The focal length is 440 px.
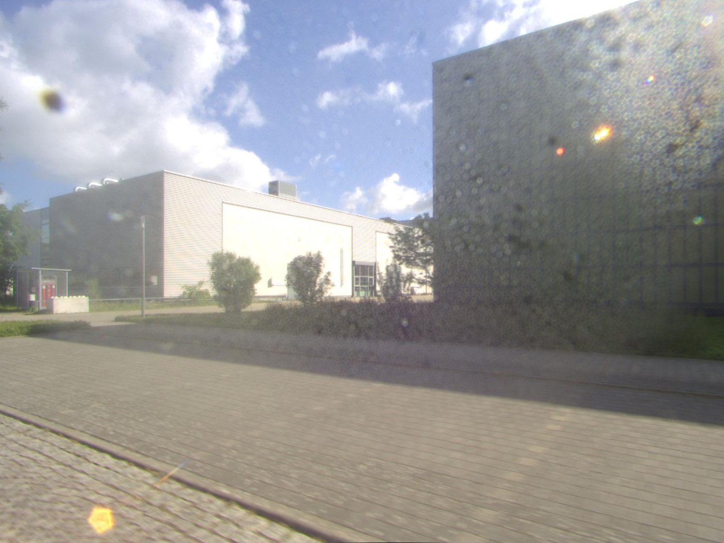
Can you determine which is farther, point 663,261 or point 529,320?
point 663,261

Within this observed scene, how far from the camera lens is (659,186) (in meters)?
13.9

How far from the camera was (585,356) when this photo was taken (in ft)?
26.7

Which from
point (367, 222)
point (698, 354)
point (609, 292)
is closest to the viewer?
point (698, 354)

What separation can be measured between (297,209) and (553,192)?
91.5 feet

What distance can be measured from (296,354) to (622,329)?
21.5ft

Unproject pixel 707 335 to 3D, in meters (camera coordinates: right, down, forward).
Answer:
(6.24, 1.11, 7.65)

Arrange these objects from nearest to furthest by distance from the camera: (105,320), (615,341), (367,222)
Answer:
(615,341) < (105,320) < (367,222)

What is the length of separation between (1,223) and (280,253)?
1959cm

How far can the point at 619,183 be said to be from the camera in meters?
14.5

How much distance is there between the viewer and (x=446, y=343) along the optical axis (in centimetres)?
1036

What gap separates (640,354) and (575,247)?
5.33 m

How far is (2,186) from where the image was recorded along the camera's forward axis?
22.8m

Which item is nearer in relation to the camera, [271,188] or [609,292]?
[609,292]

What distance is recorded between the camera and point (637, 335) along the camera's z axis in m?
8.20

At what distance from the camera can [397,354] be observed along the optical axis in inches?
349

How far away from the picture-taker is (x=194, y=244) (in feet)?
105

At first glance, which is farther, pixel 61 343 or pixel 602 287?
pixel 602 287

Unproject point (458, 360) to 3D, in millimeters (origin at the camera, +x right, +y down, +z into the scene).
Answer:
(1748, 1559, 7938)

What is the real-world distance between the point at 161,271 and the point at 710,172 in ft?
98.1

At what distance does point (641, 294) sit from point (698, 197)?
3297mm

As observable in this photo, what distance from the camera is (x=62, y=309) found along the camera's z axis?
919 inches

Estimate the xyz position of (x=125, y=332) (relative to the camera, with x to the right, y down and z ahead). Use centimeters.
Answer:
(-720, 180, 1401)
